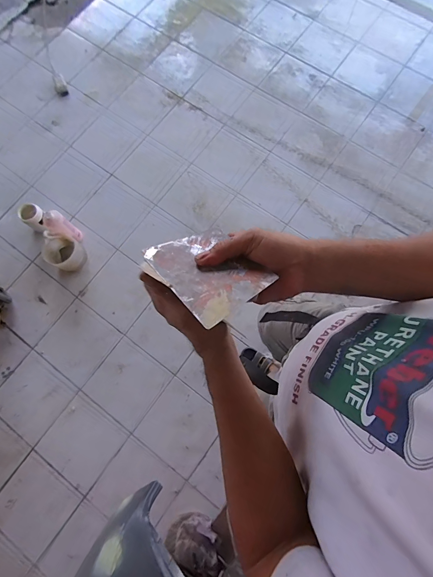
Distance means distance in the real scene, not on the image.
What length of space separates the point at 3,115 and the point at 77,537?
2.080 meters

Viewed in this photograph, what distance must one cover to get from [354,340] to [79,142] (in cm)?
178.6

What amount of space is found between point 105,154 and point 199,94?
610mm

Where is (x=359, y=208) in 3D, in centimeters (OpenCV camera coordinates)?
(69.9, -39.1, 151.6)

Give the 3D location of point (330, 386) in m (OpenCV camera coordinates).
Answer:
(0.119, 0.102, 0.325)

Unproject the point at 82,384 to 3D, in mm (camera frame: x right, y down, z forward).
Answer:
(-599, 428, 1384)

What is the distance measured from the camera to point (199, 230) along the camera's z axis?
1530 mm

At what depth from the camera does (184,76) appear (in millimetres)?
1700

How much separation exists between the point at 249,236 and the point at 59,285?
138.7 centimetres

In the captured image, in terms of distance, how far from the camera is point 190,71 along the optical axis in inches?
67.29

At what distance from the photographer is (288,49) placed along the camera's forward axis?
175.5 centimetres

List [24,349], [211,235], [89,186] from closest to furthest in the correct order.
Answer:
[211,235], [24,349], [89,186]

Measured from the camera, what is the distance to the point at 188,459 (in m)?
1.303

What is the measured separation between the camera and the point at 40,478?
128.2 centimetres

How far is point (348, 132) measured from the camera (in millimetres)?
1636

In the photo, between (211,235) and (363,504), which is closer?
(363,504)

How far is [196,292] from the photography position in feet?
1.001

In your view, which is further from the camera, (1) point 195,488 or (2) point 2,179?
(2) point 2,179

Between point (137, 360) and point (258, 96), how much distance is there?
1523 mm

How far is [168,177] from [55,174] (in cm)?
59.3

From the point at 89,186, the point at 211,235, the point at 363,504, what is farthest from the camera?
the point at 89,186

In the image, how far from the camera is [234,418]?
0.356 meters
